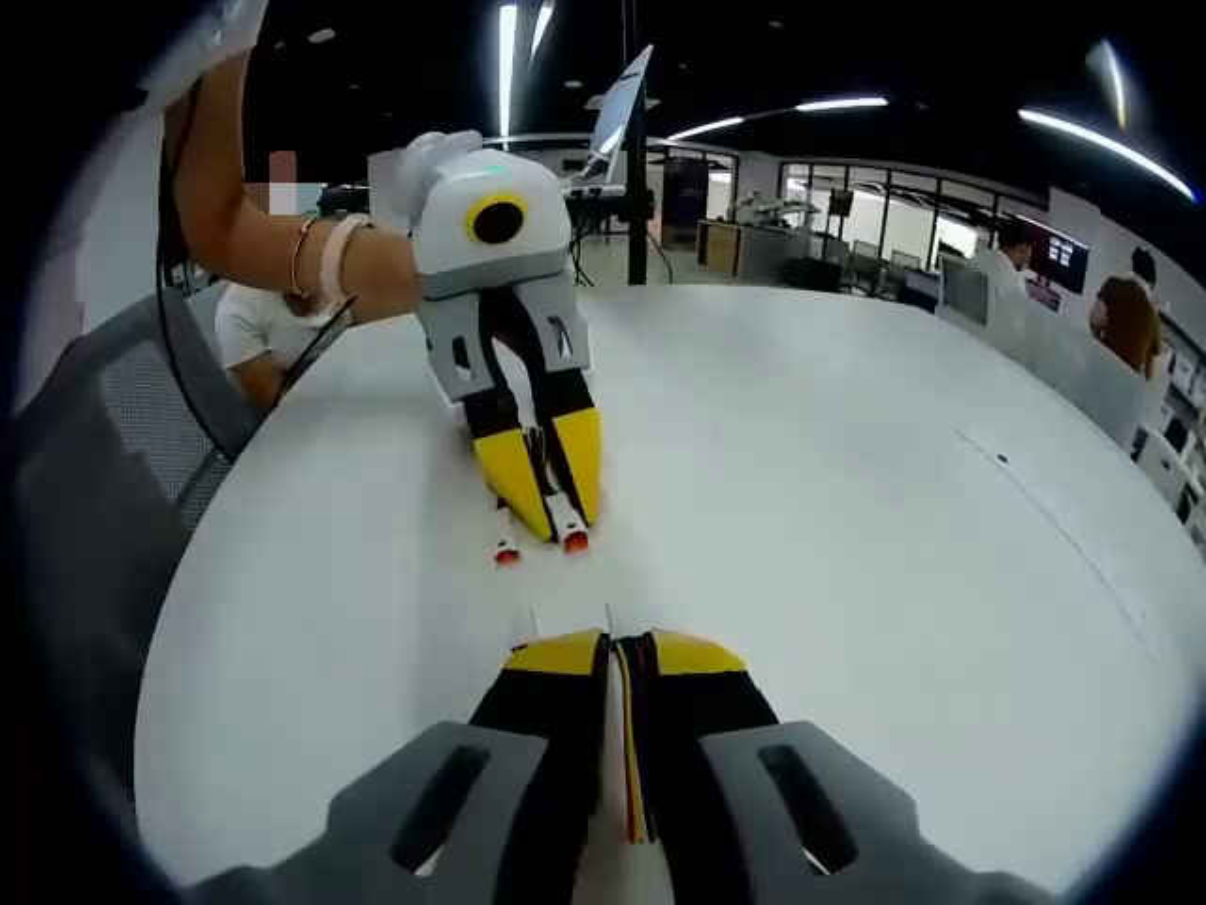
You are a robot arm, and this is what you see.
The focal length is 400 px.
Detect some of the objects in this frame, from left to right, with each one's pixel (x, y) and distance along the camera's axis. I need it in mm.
1. black metal pole: [637, 251], 677 mm
2. computer monitor: [839, 200], 3194 mm
3. gray mesh chair: [865, 266], 3934 mm

